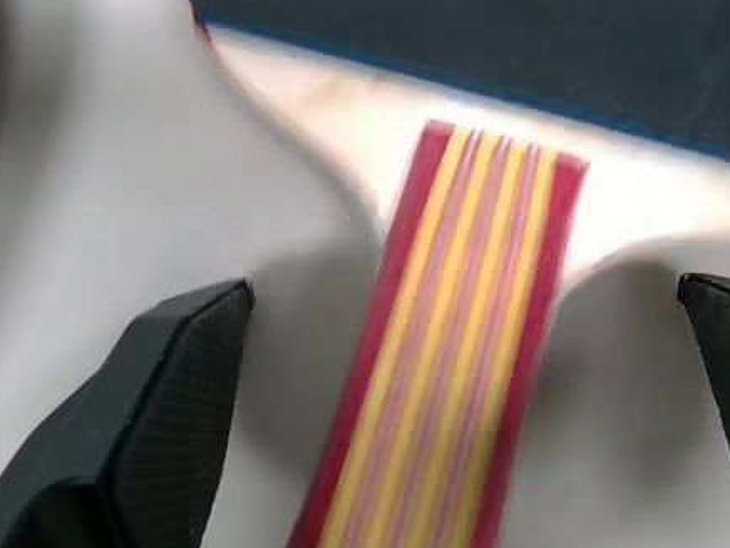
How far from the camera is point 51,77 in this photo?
5.15 inches

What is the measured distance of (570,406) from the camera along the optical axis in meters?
0.11

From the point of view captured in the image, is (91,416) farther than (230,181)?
No

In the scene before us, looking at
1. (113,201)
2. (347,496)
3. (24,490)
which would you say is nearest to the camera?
(24,490)

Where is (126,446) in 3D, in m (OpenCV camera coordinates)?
(-0.022, 0.016, 0.064)

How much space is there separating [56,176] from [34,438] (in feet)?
0.24

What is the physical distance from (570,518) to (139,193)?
9.2cm

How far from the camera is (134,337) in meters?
0.08

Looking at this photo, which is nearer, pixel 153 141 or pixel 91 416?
pixel 91 416

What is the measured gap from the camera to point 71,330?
0.11 metres

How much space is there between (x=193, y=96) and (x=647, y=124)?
84 millimetres

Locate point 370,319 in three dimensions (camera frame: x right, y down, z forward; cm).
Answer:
(0.1, 0.6, 9.6)

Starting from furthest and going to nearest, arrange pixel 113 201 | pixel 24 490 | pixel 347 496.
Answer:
1. pixel 113 201
2. pixel 347 496
3. pixel 24 490

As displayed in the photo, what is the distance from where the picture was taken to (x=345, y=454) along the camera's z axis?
88 mm

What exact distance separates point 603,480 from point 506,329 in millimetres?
30

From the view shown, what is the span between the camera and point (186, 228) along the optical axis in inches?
4.73

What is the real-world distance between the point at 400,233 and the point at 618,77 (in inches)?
1.88

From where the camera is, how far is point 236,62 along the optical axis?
0.365ft

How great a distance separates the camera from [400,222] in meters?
0.10

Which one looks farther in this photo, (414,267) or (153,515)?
(414,267)

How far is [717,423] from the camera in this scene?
102mm

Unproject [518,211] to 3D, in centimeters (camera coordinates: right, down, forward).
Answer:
(2.4, -1.0, 10.0)
